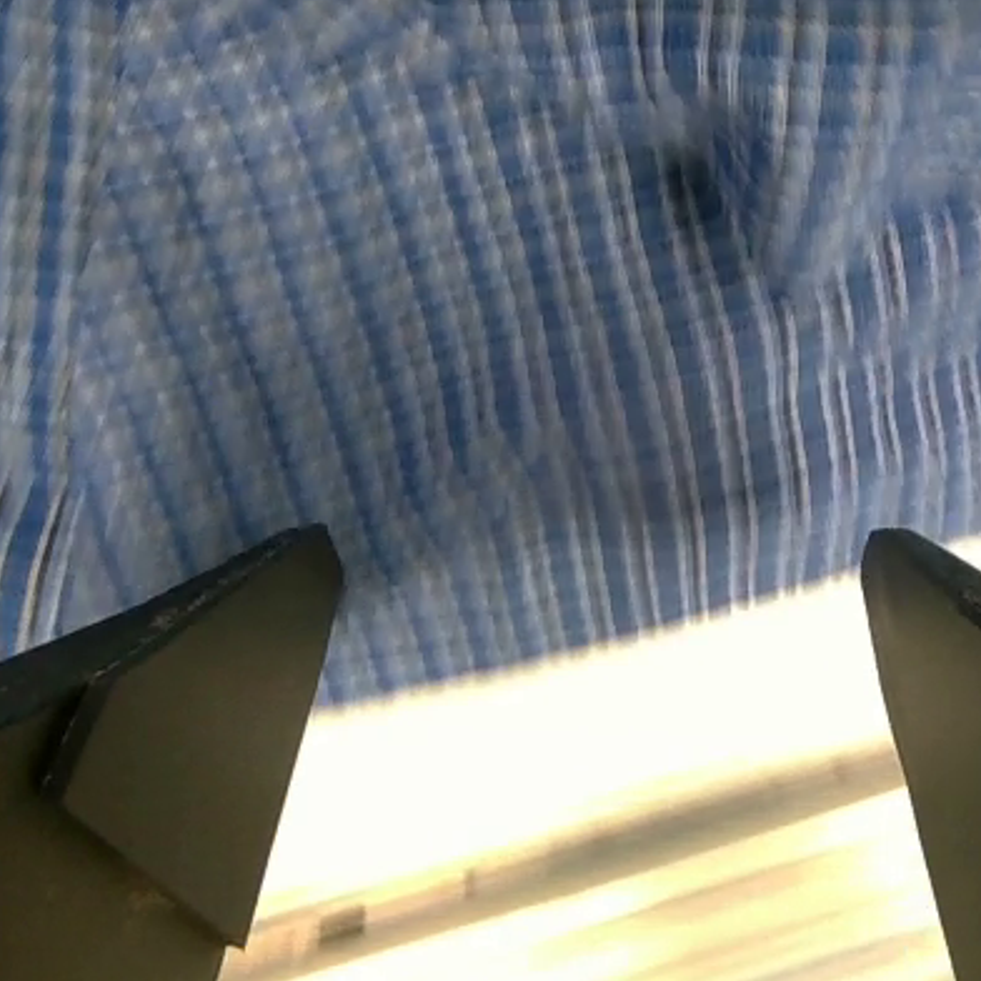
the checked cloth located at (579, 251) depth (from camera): 15.1 cm
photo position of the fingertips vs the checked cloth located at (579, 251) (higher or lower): lower
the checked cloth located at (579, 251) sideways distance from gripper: left 0.3 cm
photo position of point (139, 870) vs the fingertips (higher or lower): lower
